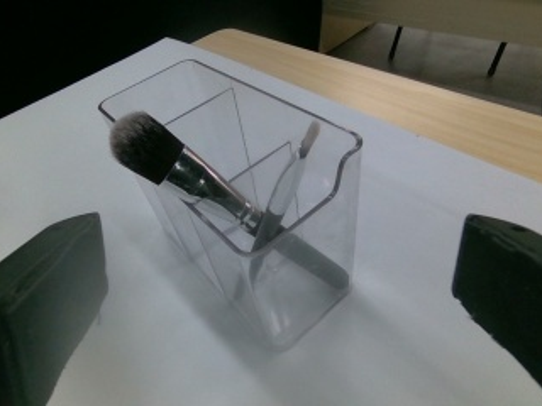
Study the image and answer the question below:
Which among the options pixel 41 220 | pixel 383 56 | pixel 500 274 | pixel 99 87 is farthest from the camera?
pixel 383 56

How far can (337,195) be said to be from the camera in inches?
5.47

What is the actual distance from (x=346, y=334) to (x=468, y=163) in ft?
0.498

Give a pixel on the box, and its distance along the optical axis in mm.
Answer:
(310, 279), 163 mm

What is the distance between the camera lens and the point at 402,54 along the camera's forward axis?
1.747m

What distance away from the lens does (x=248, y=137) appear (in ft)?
0.654

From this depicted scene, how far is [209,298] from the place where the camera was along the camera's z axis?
0.214 meters

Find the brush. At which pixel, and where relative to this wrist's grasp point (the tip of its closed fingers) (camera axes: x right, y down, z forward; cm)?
(183, 175), offset (-3.4, -1.7, 2.7)

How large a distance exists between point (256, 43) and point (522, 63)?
57.68 inches

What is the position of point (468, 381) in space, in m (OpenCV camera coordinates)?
(0.087, 0.079, 0.168)

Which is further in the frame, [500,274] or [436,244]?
[436,244]

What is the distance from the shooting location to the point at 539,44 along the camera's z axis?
112.8 centimetres

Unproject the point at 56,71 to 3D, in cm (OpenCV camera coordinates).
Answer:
(-44.9, -27.5, 73.6)

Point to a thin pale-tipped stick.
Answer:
(293, 180)

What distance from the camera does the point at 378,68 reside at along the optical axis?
5.523ft

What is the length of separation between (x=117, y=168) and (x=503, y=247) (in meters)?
0.300

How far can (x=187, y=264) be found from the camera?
23.2 centimetres

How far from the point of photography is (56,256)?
6.7 centimetres

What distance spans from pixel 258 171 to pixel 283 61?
32.9cm

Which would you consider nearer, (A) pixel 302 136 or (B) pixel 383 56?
(A) pixel 302 136
